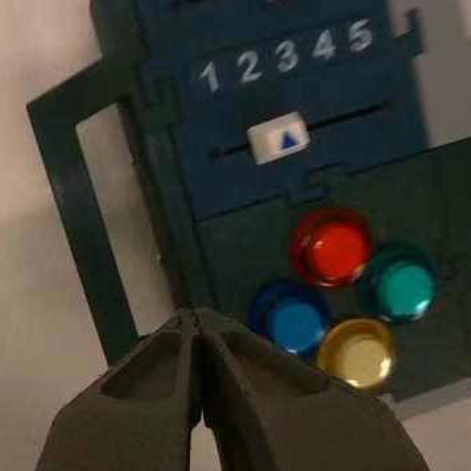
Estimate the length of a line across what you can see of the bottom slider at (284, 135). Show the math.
Actual span ≈ 2.0 cm
Endpoints: (253, 147), (306, 128)
Span in the image = √((306 - 253)² + (147 - 128)²) = 56 px
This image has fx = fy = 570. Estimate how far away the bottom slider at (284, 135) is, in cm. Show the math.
Distance from the camera = focal length · actual span / span in the image = 570 · 2.0 / 56 = 20.4 cm
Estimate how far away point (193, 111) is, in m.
0.21
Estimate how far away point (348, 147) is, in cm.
22.1
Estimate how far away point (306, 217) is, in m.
0.22
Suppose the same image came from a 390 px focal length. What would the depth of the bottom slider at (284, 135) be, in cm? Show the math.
Distance from the camera = focal length · actual span / span in the image = 390 · 2.0 / 56 = 13.9 cm
